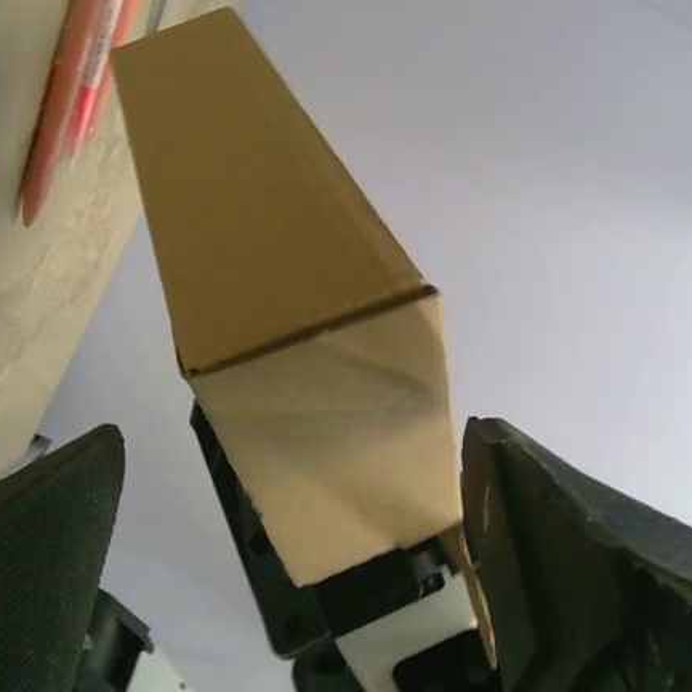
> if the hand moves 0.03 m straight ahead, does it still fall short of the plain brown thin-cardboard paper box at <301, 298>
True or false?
false
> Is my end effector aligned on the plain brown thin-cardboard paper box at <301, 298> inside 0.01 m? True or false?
false
